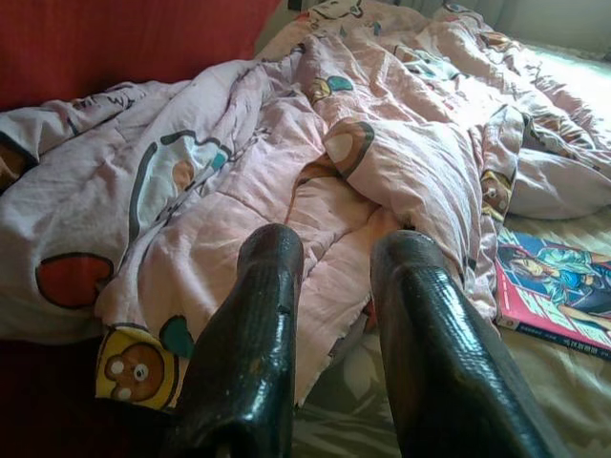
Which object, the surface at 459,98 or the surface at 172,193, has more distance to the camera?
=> The surface at 459,98.
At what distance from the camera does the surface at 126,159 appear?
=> 12.7 in.
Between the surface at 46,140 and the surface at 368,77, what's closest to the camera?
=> The surface at 46,140.
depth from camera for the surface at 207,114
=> 16.3 in.
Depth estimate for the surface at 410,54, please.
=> 31.2 in.
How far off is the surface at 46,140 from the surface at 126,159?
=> 2.4 in.
